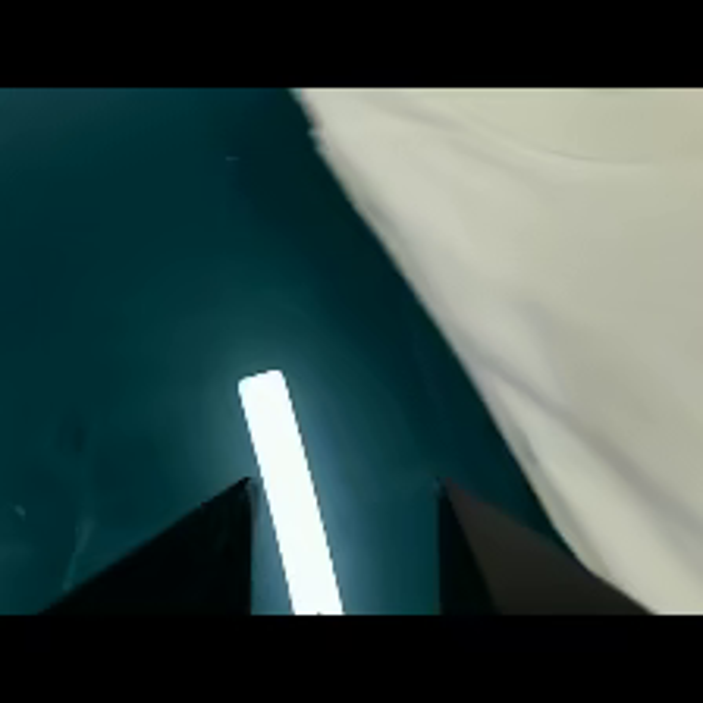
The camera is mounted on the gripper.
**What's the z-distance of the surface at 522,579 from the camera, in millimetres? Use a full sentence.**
From the viewpoint of this photo, the surface at 522,579 is 113 mm away.

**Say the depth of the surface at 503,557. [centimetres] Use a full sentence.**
The surface at 503,557 lies at roughly 12.1 cm from the camera.

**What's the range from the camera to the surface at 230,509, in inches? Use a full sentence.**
From the lens, the surface at 230,509 is about 5.8 in away.

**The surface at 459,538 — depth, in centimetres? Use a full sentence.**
The depth of the surface at 459,538 is 13.9 cm.

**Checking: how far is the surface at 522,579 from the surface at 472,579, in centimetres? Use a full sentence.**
The actual distance between the surface at 522,579 and the surface at 472,579 is close to 2.1 cm.

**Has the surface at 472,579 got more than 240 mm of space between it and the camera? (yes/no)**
No

